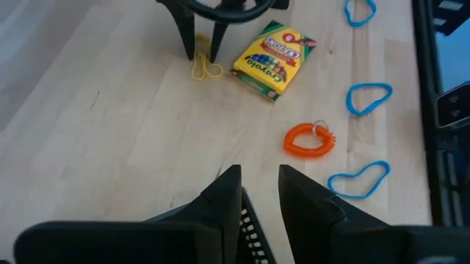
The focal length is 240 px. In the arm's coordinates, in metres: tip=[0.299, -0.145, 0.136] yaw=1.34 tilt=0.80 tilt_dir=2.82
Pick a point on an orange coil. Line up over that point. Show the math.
Orange coil: pixel (308, 139)
Where the gripper would land: (233, 215)
Offset right in the image ≈ 0.086 m
Offset up in the image ≈ 0.084 m
Image right, in the arm's axes = (cos(yaw), sin(yaw)) = (cos(1.34), sin(1.34)) = (0.229, 0.973)
Image up, in the arm's axes = (-sin(yaw), cos(yaw)) = (-0.973, 0.229)
Move = offset right × image right + offset up × image up = 0.086 × (0.229, 0.973) + 0.084 × (-0.973, 0.229) = (-0.062, 0.103) m
Target = tip + move = (0.299, -0.145) + (-0.062, 0.103) = (0.237, -0.042) m
Length of the move = √((-0.062)² + 0.103²) = 0.120 m
Lined up to begin with (within 0.02 m)? 0.120 ≥ 0.02, so no
